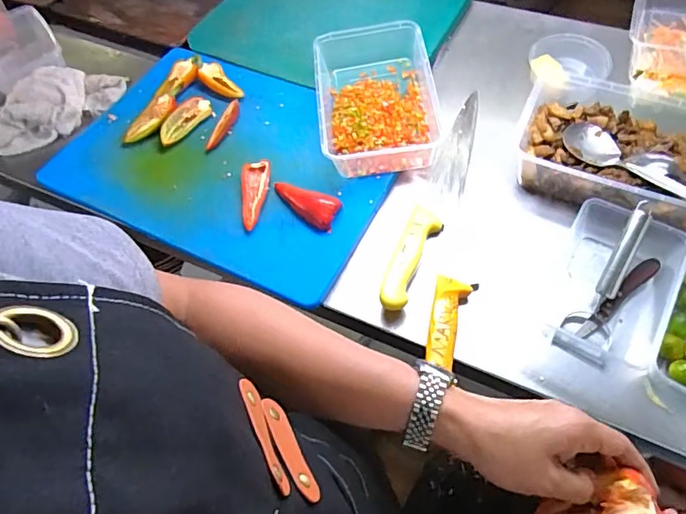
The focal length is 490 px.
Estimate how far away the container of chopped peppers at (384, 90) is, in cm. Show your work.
Opposite edges: (376, 25), (376, 175)
Physical size: about 20.4 cm
Size in the image = 175 - 25 = 150 px
Depth = focal length * physical size / size in the image = 490 * 20.4 / 150 = 66.6 cm
